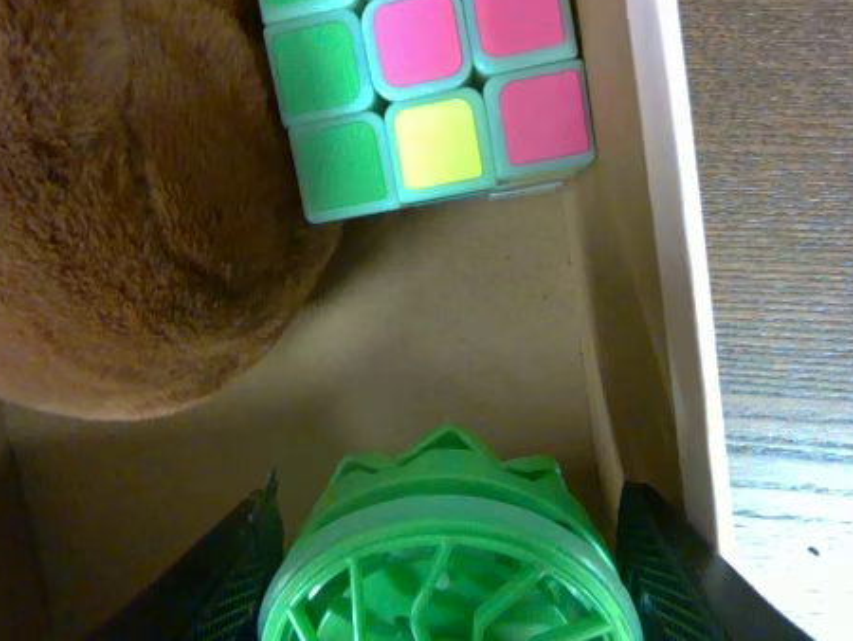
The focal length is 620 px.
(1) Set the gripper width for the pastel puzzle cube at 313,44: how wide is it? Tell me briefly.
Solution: Approximately 1.8 cm.
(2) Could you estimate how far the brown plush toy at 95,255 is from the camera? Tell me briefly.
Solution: Approximately 9.8 cm.
